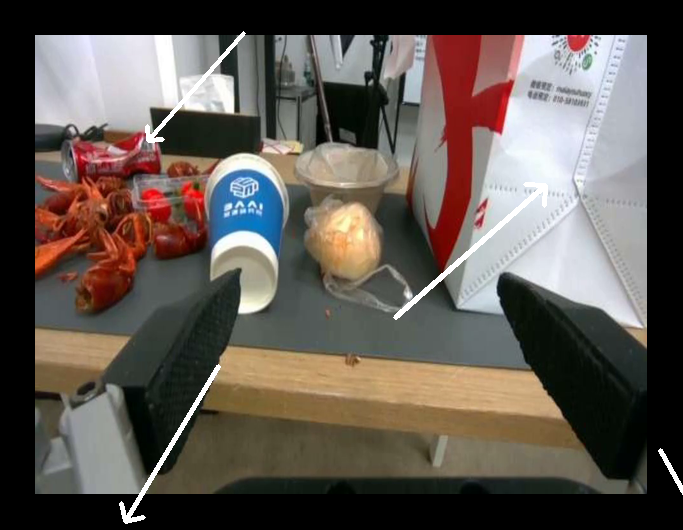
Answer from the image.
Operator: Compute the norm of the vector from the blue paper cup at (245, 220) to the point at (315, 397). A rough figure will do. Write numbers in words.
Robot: Thirteen centimetres
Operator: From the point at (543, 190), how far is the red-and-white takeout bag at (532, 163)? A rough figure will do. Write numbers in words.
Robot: Two centimetres
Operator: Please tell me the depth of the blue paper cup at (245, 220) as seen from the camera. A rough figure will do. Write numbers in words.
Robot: Twenty-seven centimetres
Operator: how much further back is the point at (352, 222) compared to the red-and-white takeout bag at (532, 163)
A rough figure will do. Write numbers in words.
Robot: Seven centimetres
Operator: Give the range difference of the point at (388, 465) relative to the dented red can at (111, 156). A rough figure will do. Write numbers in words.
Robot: Fifty-seven centimetres
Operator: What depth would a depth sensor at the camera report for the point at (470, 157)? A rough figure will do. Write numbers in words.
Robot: Twenty-nine centimetres
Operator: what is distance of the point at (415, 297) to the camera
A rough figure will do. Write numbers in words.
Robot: Thirty-two centimetres
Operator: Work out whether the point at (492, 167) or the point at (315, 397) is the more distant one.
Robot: The point at (492, 167)
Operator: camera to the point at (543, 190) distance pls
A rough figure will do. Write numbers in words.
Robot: Twenty-seven centimetres
